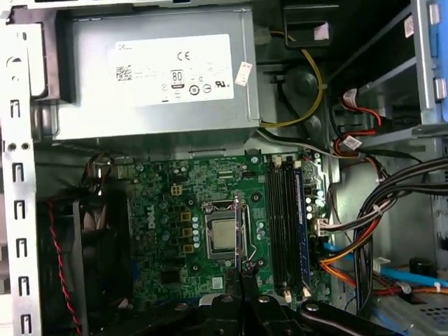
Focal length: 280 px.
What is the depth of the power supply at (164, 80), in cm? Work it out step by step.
Real size ≈ 11.5 cm
Edges: (76, 85), (255, 76)
Size in pixels = √((255 - 76)² + (85 - 76)²) = 179 px
Depth = focal length × real size / size in pixels = 280 × 11.5 / 179 = 18.0 cm
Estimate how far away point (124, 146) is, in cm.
23.2
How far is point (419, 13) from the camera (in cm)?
17.6
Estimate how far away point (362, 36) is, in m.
0.251
